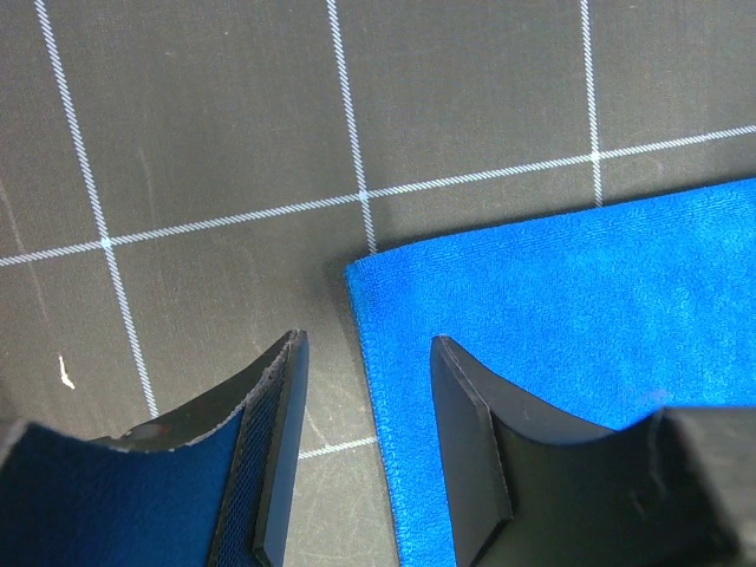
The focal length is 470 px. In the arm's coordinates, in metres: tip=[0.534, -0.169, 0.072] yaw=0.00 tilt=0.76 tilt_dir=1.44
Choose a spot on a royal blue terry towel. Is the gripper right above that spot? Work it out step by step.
Royal blue terry towel: at (616, 312)
Where the gripper would land: (355, 315)
Gap right in the picture ≈ 0.119 m
Gap up in the picture ≈ -0.001 m
Picture right, in the arm's axes = (cos(yaw), sin(yaw)) = (cos(0.00), sin(0.00)) = (1.000, 0.000)
Picture up, in the arm's axes = (-sin(yaw), cos(yaw)) = (0.000, 1.000)
Move = gap right * picture right + gap up * picture up = 0.119 * (1.000, 0.000) + (-0.001) * (0.000, 1.000) = (0.119, -0.001) m
Target = tip + move = (0.534, -0.169) + (0.119, -0.001) = (0.653, -0.170) m
Distance to move = sqrt(0.119^2 + (-0.001)^2) = 0.119 m
Lined up (within 0.02 m)? 0.119 >= 0.02, so no
